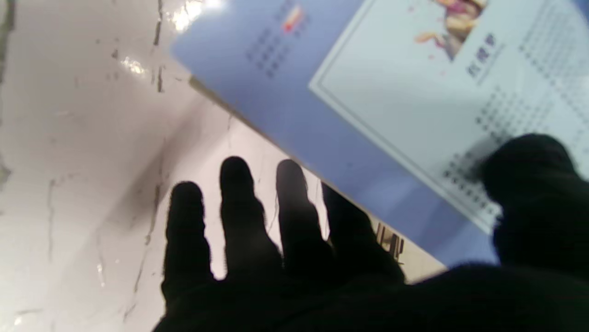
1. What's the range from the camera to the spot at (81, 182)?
12.1 centimetres
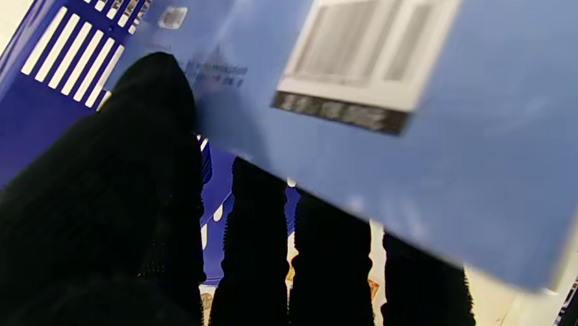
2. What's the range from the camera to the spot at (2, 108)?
19.3 centimetres
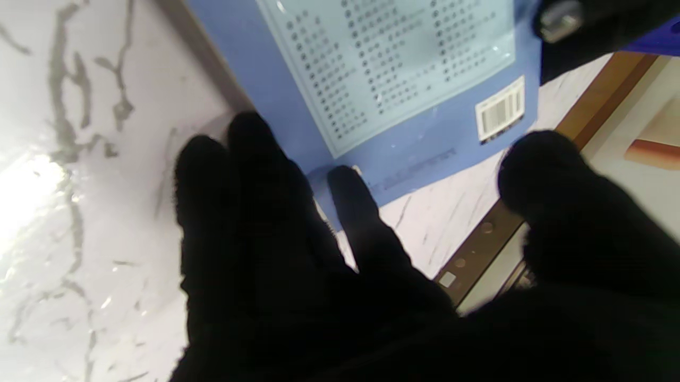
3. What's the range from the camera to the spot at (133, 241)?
10.6 centimetres
